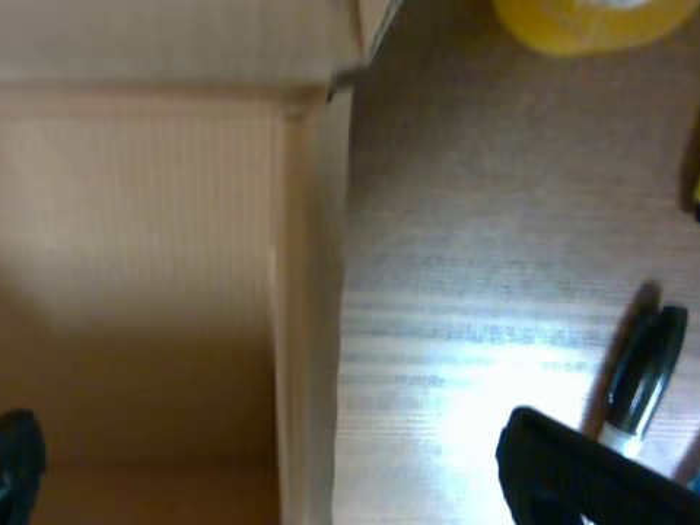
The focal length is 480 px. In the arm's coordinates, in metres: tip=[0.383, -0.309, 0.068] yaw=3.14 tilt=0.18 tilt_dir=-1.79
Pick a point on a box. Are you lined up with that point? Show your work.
Box: pixel (79, 152)
Spot straight below the gripper: (270, 301)
Offset right in the image ≈ -0.060 m
Offset up in the image ≈ 0.051 m
Image right, in the arm's axes = (cos(yaw), sin(yaw)) = (cos(3.14), sin(3.14)) = (-1.000, 0.002)
Image up, in the arm's axes = (-sin(yaw), cos(yaw)) = (-0.002, -1.000)
Move = offset right × image right + offset up × image up = -0.060 × (-1.000, 0.002) + 0.051 × (-0.002, -1.000) = (0.060, -0.051) m
Target = tip + move = (0.383, -0.309) + (0.060, -0.051) = (0.443, -0.360) m
Distance to move = √(0.060² + (-0.051)²) = 0.079 m
Lined up (within 0.02 m)? 0.079 ≥ 0.02, so no
